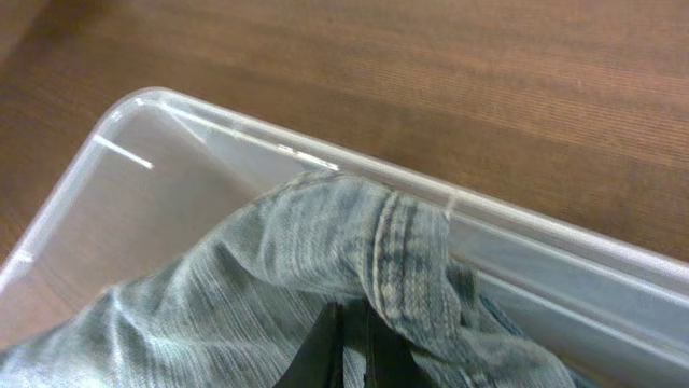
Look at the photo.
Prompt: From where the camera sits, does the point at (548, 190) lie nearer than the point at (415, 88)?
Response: Yes.

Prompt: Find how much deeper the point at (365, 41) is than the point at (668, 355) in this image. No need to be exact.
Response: Roughly 5 inches.

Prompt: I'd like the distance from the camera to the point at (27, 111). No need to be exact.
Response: Roughly 18 inches.

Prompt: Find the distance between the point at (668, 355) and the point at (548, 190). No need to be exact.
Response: Roughly 4 inches.

